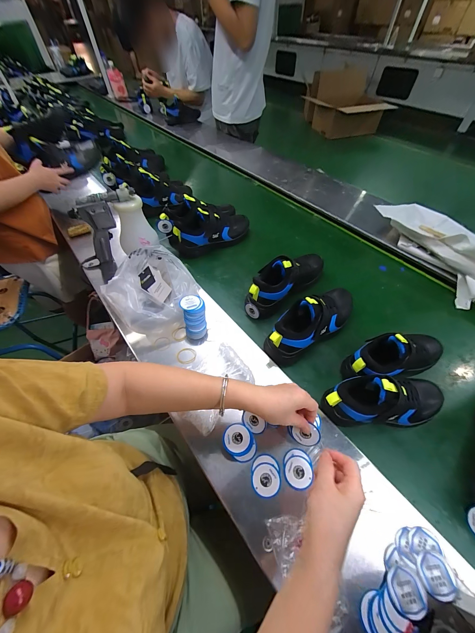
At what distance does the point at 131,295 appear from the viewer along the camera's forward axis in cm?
54.6

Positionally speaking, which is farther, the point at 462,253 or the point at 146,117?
the point at 146,117

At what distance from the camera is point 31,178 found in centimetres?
76.1

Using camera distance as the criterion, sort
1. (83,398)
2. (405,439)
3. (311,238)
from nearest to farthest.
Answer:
(83,398) < (405,439) < (311,238)

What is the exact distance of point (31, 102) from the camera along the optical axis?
168.2 centimetres

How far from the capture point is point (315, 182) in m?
1.017

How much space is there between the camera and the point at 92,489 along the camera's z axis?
24.6 centimetres

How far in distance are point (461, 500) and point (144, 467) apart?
0.559 metres

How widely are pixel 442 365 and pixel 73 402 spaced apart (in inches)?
28.40

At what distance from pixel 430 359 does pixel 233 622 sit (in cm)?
61.5

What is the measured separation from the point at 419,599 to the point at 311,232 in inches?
34.78

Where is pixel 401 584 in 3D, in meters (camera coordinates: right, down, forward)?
(0.227, 0.372, 0.328)

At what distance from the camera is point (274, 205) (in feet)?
3.225

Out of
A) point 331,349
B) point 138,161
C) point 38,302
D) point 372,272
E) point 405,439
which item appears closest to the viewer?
point 405,439

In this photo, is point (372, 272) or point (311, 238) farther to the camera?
point (311, 238)

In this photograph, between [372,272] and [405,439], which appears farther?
[372,272]

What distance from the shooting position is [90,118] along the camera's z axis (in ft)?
3.910

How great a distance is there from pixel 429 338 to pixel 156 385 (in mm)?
597

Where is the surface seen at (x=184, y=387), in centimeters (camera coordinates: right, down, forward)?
(-8.2, 11.0, 36.3)

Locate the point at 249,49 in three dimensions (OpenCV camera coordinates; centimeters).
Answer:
(5.1, -113.4, 99.9)

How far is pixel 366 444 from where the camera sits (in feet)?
1.521

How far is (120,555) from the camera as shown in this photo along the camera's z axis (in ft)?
0.816

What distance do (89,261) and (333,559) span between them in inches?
32.33
